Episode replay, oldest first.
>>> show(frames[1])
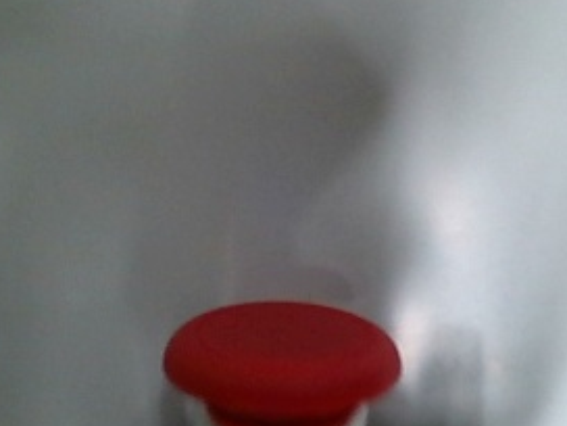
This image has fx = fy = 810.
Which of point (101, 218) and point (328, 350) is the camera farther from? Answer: point (101, 218)
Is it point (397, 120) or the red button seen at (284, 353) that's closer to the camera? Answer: the red button seen at (284, 353)
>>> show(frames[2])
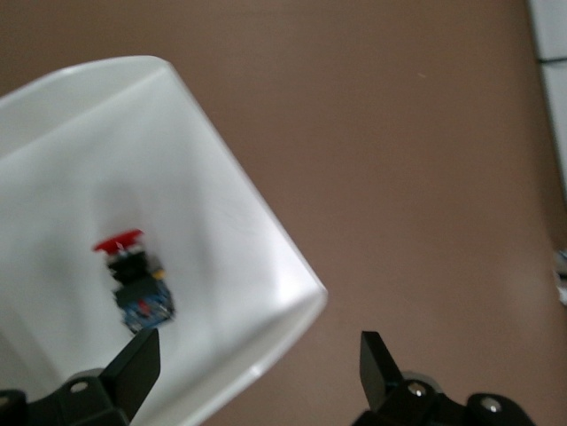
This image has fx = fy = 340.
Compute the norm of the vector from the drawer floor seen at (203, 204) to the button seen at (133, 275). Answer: approx. 8.5 cm
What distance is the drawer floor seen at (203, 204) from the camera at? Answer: approx. 31.1 cm
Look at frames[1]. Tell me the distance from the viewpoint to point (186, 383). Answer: approx. 12.9 cm
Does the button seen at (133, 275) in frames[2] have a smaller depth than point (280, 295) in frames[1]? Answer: no
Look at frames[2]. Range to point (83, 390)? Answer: approx. 10.4 cm
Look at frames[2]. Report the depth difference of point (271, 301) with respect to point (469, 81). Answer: approx. -18.4 cm
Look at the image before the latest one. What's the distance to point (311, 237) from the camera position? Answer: approx. 16.9 cm
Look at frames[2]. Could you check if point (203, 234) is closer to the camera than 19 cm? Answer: no
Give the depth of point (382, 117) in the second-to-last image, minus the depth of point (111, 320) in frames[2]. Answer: -12.6 cm
